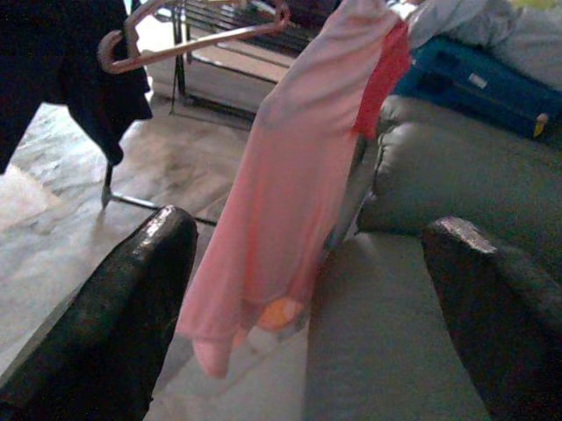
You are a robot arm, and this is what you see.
**dist point (18, 203) to point (272, 382) (m)? Leave out the unit.**
0.856

**So is point (471, 328) further from the camera than 0.18 m, would you say? True or false?**
false

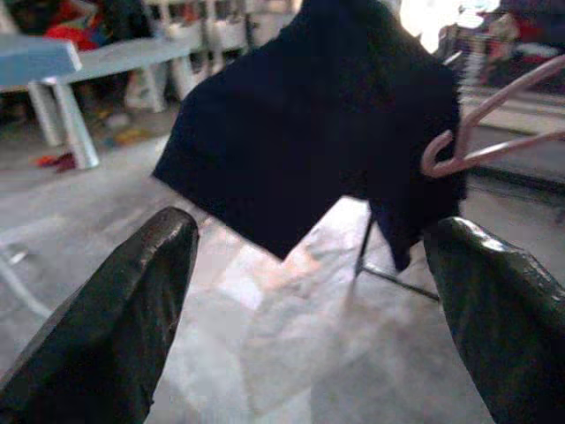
**dist point (468, 245) to point (488, 352) (m)? Leave out the unit.**
0.023

**So is point (221, 281) further from the camera than 2 m, would you say? True or false?**
false

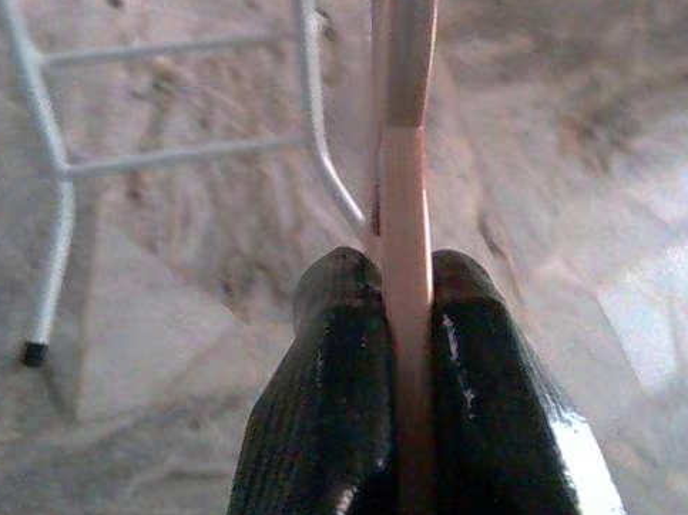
**dist point (506, 187) to point (224, 286) (m)? Leave out the unit.**
0.483

**So is point (224, 286) further from the camera than 1 m, would you say? True or false?**
false

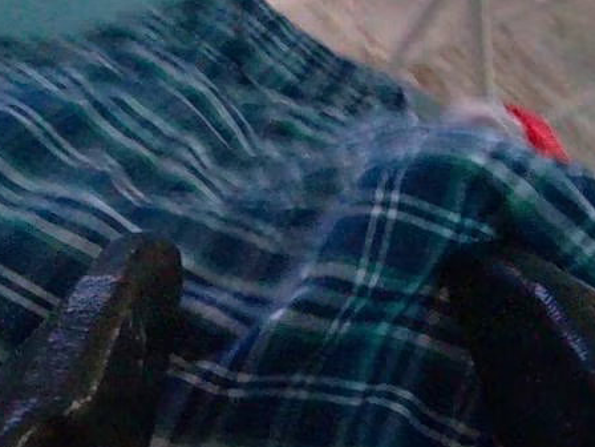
**dist point (529, 64) to point (243, 88) (m)? Leave out the unit.**
0.979

**So is point (279, 60) further from the camera than 0.54 m, would you say? True or false?**
false

